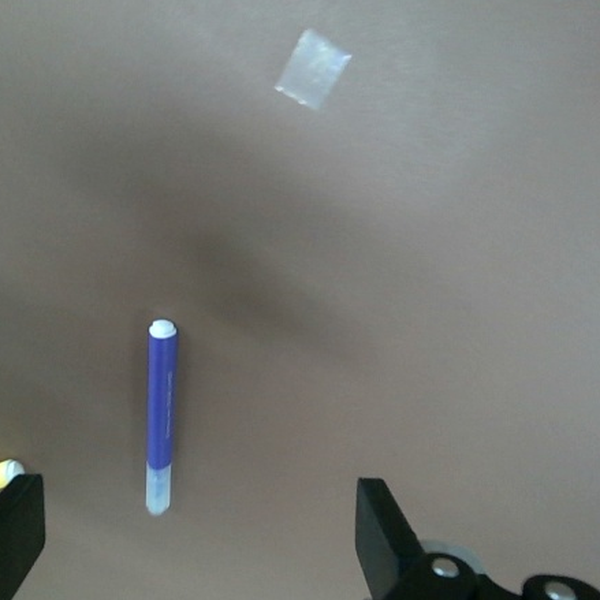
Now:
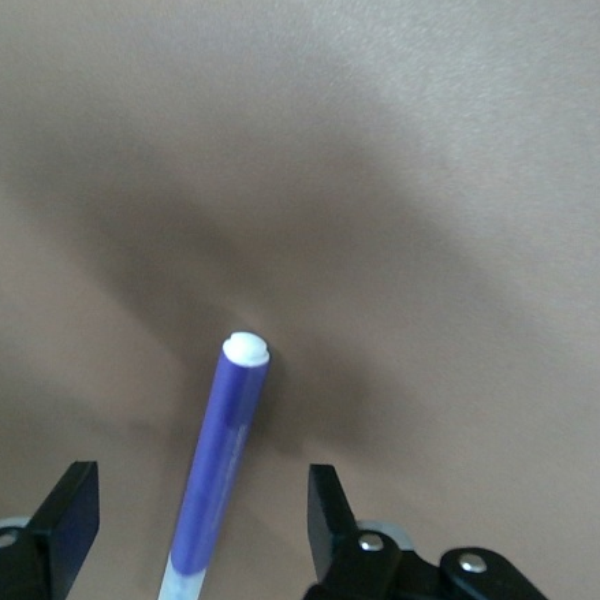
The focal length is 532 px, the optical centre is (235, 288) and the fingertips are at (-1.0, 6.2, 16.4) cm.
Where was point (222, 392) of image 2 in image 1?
[154, 355]
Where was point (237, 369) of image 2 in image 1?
[157, 341]
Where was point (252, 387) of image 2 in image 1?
[169, 347]
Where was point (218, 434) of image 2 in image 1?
[157, 377]
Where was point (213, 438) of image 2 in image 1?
[154, 378]
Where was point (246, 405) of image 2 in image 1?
[168, 357]
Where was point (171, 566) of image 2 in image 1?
[148, 463]
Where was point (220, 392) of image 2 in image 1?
[153, 355]
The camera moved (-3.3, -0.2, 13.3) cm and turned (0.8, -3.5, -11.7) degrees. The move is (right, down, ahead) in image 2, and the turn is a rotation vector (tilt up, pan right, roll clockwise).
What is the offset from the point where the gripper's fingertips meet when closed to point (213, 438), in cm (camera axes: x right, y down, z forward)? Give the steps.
In image 1: (154, 378)
Lens distortion: small
Without the rotation = (154, 378) rotated by (-0.8, 3.5, 11.7) degrees = (169, 370)
Disparity in y = 370 − 438 = -68 px
Pixels from centre = 370 − 288 = 82 px
Depth = (focal length × move down − pixels from centre × move ahead) / disparity = (532 × (-0.2) − 82 × 13.3) / (-68) = (-106.4 − 1090.6) / (-68) = -1197 / (-68) = 17.6 cm
Right of the camera = (x − centre x) × depth / focal length = (213 − 235) × 17.6 / 532 = -0.7 cm
Down from the camera = (y − centre y) × depth / focal length = (438 − 288) × 17.6 / 532 = 5.0 cm
From the fingertips = (right, down, depth) − fingertips = (-0.7, 5.0, 17.6) − (-1.0, 6.2, 16.4) = (0.3, -1.2, 1.2) cm
Between the fingers? maybe
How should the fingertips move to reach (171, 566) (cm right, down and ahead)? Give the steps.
In image 1: (148, 463)
Lens distortion: small
Without the rotation = (148, 463) rotated by (-0.8, 3.5, 11.7) degrees = (146, 452)
Disparity in y = 452 − 566 = -114 px
Pixels from centre = 452 − 288 = 164 px
Depth = (focal length × move down − pixels from centre × move ahead) / disparity = (532 × (-0.2) − 164 × 13.3) / (-114) = (-106.4 − 2181.2) / (-114) = -2287.6 / (-114) = 20.1 cm
Right of the camera = (x − centre x) × depth / focal length = (171 − 235) × 20.1 / 532 = -2.4 cm
Down from the camera = (y − centre y) × depth / focal length = (566 − 288) × 20.1 / 532 = 10.5 cm
From the fingertips = (right, down, depth) − fingertips = (-2.4, 10.5, 20.1) − (-1.0, 6.2, 16.4) = (-1.4, 4.3, 3.7) cm
Between the fingers? no
